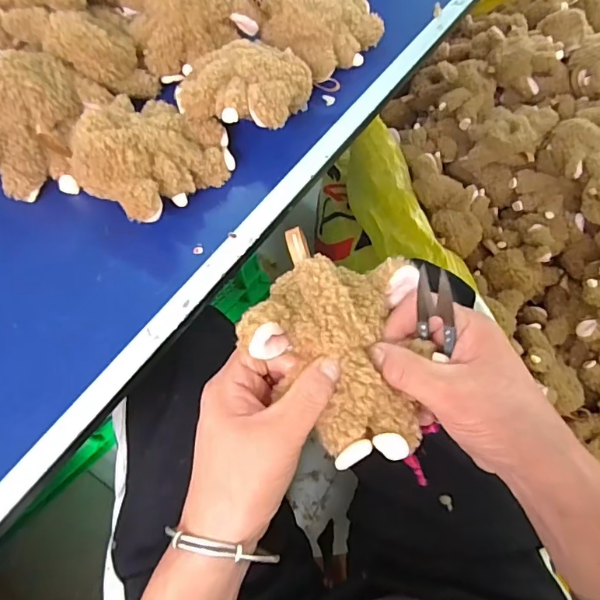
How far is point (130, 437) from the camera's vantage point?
42.9cm

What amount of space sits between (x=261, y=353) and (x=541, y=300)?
2.038 ft

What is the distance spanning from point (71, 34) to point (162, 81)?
0.086m

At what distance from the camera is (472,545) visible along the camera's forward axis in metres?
0.415

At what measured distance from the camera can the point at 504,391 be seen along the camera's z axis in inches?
10.39

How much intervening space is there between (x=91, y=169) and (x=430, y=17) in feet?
1.283

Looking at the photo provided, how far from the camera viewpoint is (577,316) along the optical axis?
701 mm

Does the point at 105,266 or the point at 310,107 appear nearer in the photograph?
the point at 105,266

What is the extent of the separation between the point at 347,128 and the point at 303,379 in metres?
0.275

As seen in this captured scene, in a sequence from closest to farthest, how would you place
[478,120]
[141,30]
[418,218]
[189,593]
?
[189,593] → [141,30] → [418,218] → [478,120]

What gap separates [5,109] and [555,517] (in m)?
0.467

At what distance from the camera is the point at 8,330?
1.233 feet

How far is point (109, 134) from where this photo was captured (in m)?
0.359

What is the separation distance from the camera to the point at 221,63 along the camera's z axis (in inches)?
15.96

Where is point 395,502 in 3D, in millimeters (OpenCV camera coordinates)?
(89, 188, 455)

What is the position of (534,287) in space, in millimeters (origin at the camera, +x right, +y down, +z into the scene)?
(347, -18, 705)

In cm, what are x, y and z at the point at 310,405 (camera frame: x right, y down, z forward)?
(0.6, 5.7, 26.6)

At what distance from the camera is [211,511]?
10.25 inches

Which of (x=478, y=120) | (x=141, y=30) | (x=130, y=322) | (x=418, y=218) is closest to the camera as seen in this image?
(x=130, y=322)

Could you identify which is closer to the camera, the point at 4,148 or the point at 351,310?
the point at 351,310

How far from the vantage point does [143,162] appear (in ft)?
1.236

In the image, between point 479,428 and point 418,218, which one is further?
point 418,218

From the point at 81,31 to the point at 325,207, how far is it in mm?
575
